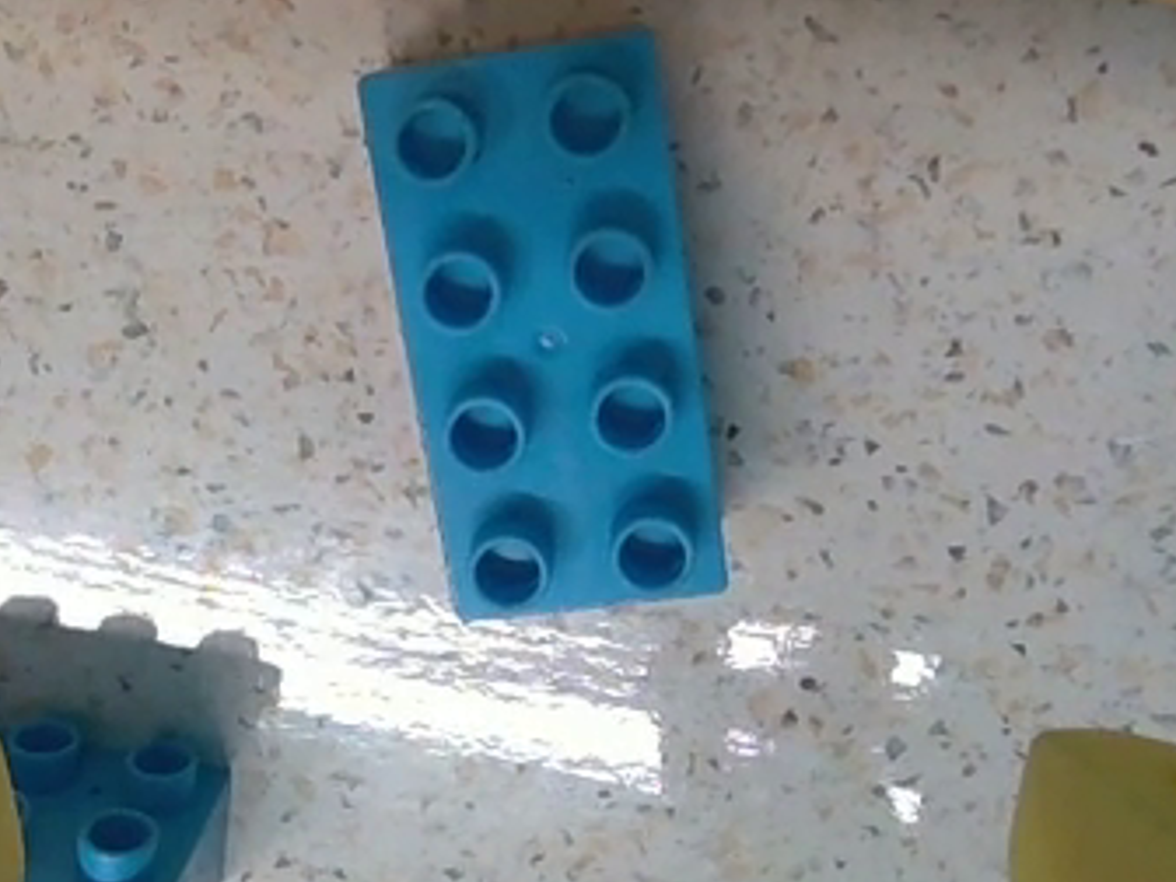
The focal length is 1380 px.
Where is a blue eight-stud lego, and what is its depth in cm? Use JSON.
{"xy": [547, 323], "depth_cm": 14.9}
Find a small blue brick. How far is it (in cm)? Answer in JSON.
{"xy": [110, 866], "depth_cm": 15.9}
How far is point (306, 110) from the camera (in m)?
0.166
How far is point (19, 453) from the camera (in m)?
0.180
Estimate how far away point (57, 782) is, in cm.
17.7
